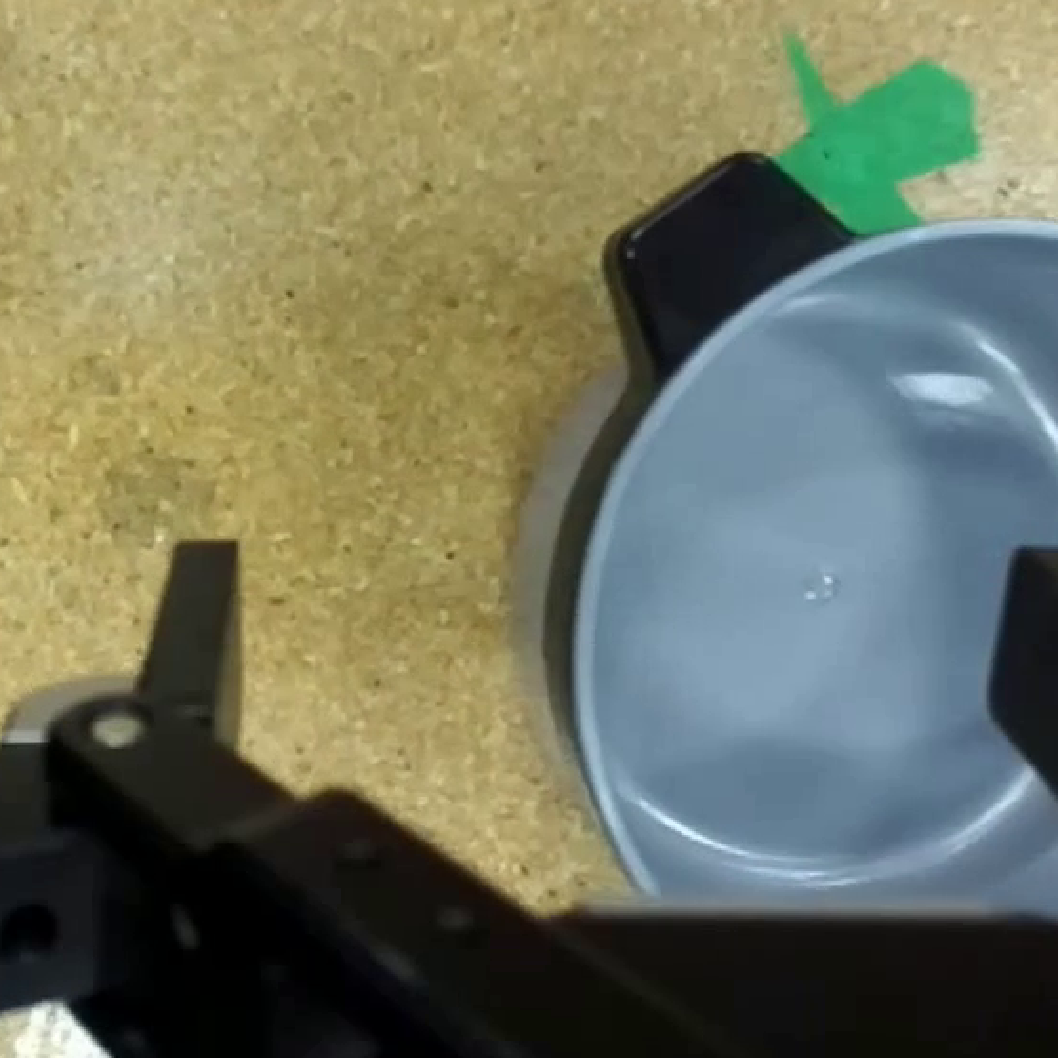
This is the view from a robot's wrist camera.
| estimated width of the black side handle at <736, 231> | 2 centimeters |
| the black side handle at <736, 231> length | 4 centimeters |
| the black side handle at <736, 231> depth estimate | 25 centimeters |
